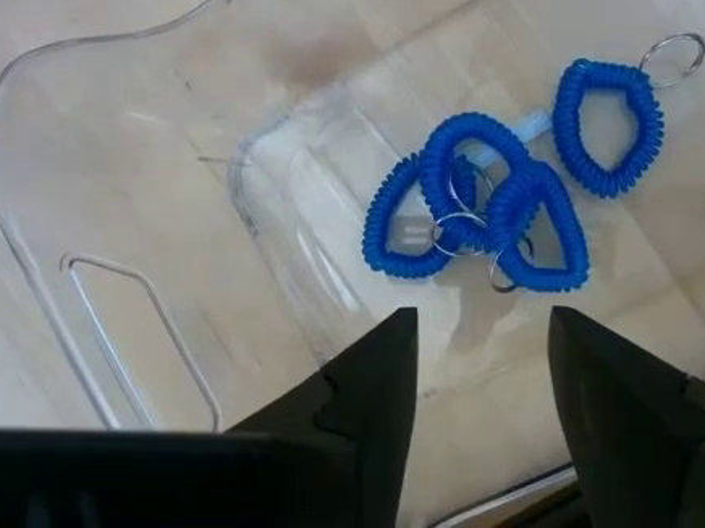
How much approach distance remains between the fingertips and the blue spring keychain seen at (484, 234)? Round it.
Approximately 10 centimetres.
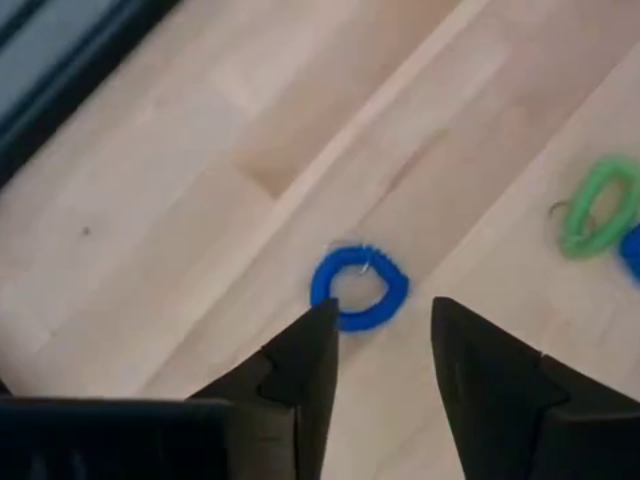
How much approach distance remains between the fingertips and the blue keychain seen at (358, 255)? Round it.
Approximately 12 centimetres.
